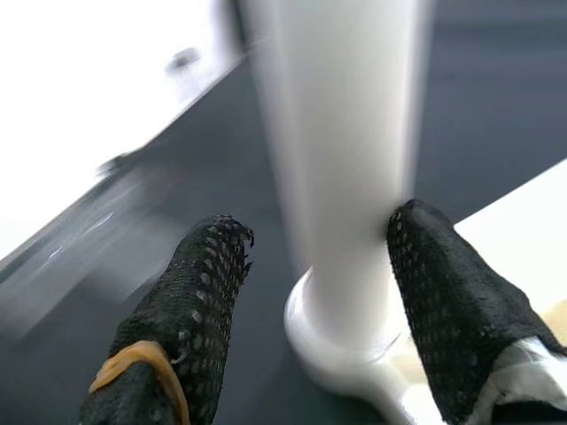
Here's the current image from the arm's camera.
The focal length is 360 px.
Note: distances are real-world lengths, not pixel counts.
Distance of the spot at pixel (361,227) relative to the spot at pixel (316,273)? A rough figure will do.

The distance is about 30 mm.

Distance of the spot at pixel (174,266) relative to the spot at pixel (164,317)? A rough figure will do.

The distance is about 13 mm.

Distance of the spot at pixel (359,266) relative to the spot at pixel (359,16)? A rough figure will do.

The distance is about 68 mm.

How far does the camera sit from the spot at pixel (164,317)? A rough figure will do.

It's about 60 mm away.

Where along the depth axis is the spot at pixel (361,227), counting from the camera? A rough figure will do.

Roughly 98 mm from the viewpoint.

